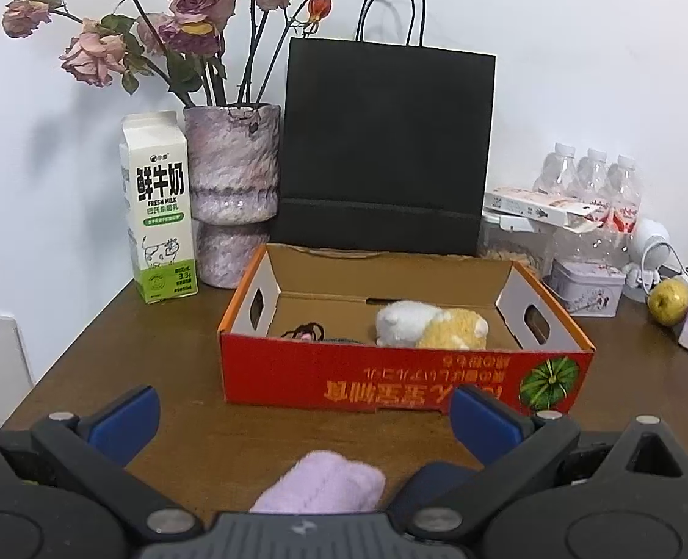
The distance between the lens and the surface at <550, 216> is 53.1 centimeters.
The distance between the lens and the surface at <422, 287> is 57.9 centimeters.
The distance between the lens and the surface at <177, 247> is 53.7 centimeters.
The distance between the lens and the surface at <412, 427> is 37.0 centimeters.
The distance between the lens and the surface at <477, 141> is 51.9 centimeters.
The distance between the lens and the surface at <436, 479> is 27.0 centimeters.
